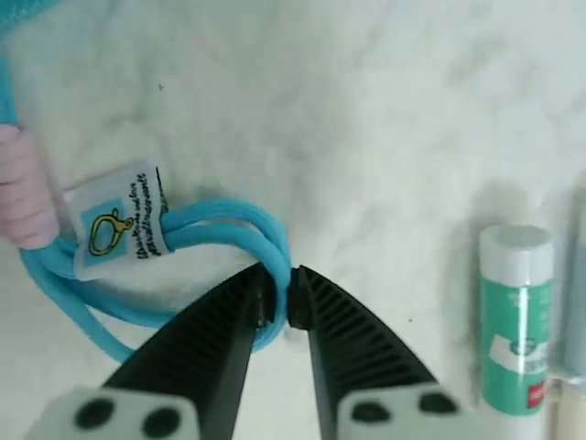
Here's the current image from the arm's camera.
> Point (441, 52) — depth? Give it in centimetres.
12
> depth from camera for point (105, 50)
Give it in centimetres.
12
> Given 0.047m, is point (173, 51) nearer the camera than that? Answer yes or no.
no
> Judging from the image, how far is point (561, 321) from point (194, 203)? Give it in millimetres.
138
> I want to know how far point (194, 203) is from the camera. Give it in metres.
0.13
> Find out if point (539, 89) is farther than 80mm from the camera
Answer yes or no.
yes
